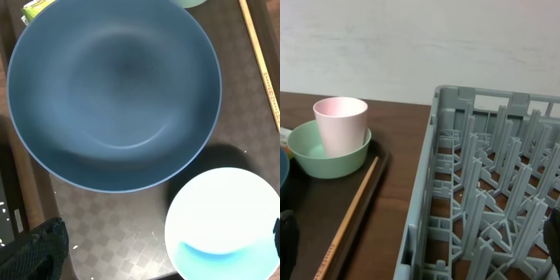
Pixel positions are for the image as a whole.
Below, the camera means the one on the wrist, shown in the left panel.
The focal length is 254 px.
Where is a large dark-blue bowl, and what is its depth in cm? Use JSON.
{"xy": [114, 93], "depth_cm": 28.3}
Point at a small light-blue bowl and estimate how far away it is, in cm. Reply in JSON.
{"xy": [226, 221], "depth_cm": 28.1}
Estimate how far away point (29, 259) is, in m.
0.08
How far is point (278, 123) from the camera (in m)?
0.29
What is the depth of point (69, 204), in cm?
27.3
